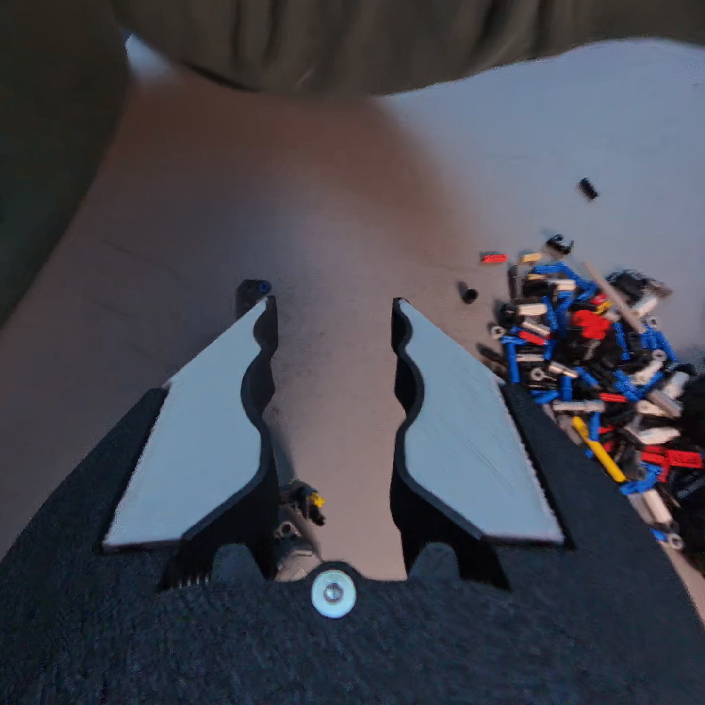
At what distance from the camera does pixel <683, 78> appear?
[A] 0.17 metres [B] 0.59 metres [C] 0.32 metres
[C]
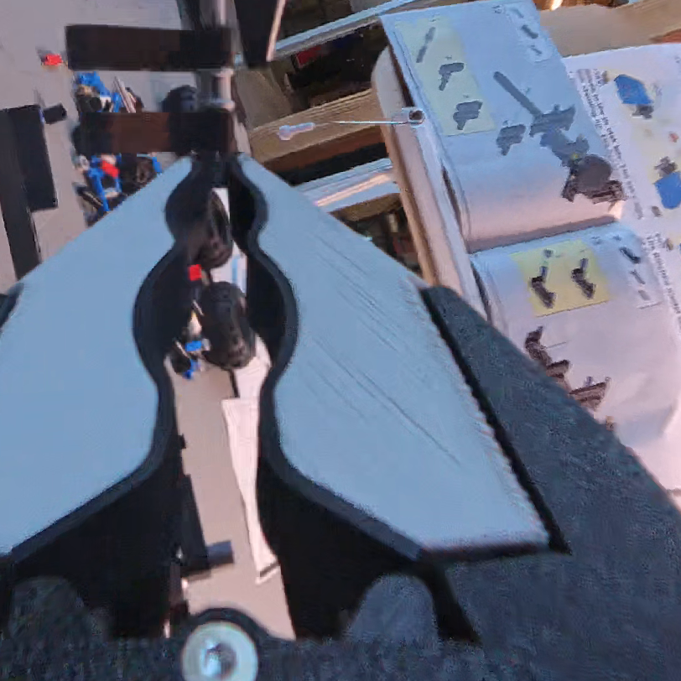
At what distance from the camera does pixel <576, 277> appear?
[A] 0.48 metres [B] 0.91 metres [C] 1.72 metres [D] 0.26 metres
[A]
